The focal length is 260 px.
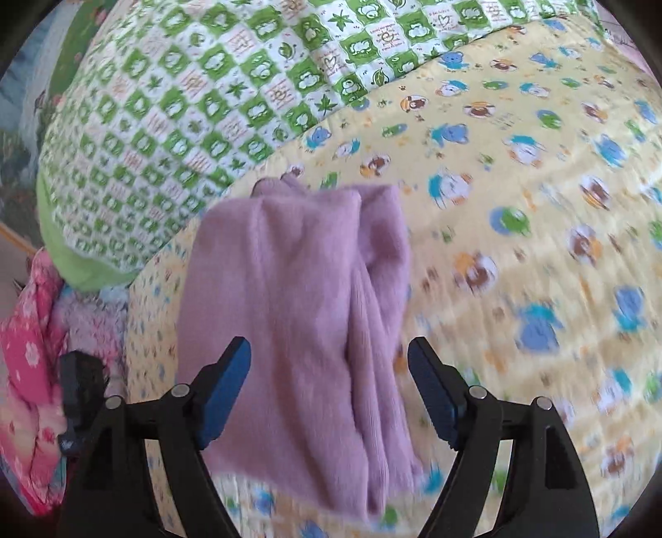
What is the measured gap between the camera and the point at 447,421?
66 millimetres

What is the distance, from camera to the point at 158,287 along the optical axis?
0.44 m

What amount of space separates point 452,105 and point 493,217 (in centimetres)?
13.4

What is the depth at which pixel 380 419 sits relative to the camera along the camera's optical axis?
0.14 meters

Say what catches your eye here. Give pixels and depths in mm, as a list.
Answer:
- green-and-white checked quilt [186,103]: 243 mm
- yellow sheet [538,248]: 129 mm

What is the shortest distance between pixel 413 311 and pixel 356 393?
72 mm

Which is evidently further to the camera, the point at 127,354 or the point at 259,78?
the point at 127,354

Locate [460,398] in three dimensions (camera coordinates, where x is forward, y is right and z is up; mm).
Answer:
(66, 42, -41)

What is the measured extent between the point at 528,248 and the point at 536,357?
0.07m

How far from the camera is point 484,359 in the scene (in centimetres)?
13.4

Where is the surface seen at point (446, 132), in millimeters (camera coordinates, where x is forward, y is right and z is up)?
(185, 106, 125)

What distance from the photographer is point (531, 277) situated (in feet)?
0.42

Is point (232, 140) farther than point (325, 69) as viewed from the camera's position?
Yes

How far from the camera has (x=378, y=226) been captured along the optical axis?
0.19 m

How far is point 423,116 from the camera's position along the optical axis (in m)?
0.21

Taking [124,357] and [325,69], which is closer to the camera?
[325,69]

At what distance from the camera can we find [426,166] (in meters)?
0.19

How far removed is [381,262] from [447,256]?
0.05m
